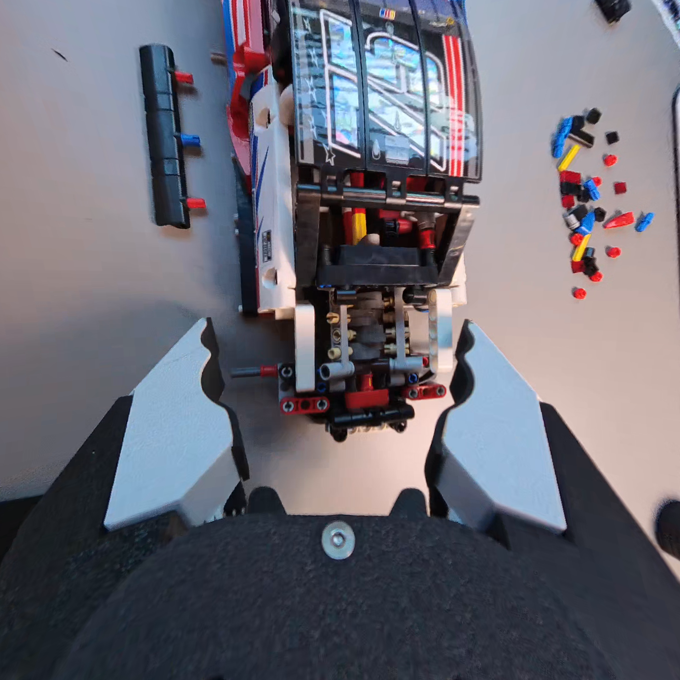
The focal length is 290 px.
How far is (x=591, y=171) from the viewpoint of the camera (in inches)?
8.50

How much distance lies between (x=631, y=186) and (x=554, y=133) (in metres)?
0.081

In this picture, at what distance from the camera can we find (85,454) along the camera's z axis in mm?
67

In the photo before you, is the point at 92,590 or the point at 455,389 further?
the point at 455,389

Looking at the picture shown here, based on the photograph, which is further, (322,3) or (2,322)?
(2,322)

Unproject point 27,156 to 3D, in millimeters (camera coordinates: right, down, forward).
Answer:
(-145, -85, 133)

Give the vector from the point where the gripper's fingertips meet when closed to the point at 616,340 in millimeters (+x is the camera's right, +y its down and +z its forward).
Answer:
(213, 15, 67)

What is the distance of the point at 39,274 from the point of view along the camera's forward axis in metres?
0.133

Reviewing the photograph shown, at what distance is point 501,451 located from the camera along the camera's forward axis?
6.9 centimetres

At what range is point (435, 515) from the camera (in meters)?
0.177

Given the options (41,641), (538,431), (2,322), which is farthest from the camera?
(2,322)

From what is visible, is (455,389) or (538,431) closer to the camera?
(538,431)

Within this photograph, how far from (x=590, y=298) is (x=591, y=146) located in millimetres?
113

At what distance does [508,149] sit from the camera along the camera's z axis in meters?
0.198

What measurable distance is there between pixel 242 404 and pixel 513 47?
0.300m

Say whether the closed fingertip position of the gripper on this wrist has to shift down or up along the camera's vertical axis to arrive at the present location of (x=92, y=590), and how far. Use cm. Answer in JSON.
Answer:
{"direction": "down", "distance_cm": 5.5}

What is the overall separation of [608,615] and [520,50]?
0.305 m

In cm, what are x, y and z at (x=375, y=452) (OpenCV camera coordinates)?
(2.2, 6.8, 17.2)

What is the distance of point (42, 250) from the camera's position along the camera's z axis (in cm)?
13.4

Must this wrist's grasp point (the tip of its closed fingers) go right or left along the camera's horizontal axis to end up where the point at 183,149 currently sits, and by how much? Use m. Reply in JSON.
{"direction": "left", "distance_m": 0.080}

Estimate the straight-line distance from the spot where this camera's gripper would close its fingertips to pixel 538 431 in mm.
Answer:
101

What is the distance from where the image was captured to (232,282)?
0.506 feet

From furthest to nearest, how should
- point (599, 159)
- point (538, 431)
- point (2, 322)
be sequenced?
1. point (599, 159)
2. point (2, 322)
3. point (538, 431)

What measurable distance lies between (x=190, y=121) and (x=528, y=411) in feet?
0.659

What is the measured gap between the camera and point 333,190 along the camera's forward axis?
3.87 inches

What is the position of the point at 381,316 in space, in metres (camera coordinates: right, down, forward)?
(0.020, -0.011, 0.135)

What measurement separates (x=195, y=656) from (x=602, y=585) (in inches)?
2.51
